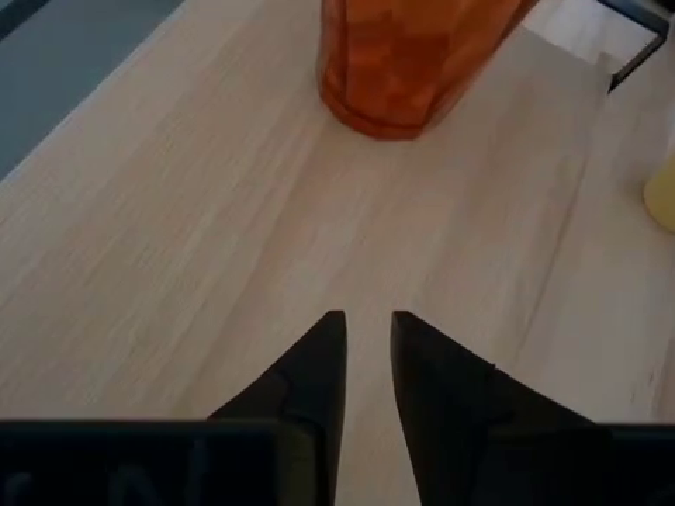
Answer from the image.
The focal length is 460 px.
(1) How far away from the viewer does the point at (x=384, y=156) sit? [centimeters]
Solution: approx. 19.2 cm
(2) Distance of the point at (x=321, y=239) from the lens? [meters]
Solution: approx. 0.173 m
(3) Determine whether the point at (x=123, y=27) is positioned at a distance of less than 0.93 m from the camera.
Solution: no
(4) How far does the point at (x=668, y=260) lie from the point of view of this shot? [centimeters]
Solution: approx. 38.9 cm
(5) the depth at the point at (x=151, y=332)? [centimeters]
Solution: approx. 14.9 cm
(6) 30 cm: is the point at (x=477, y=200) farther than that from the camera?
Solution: no
